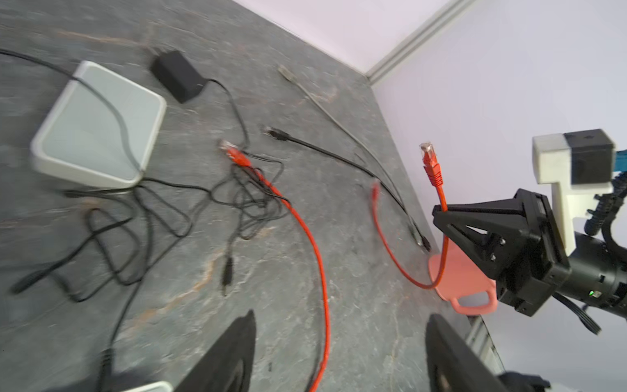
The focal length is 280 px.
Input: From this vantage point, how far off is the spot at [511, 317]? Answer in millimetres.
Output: About 692 mm.
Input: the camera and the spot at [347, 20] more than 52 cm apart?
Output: Yep.
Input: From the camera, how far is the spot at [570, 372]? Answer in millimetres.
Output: About 624 mm.
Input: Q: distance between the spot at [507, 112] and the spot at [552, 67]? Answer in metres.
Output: About 0.127 m.
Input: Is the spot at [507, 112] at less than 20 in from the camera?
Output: Nope.
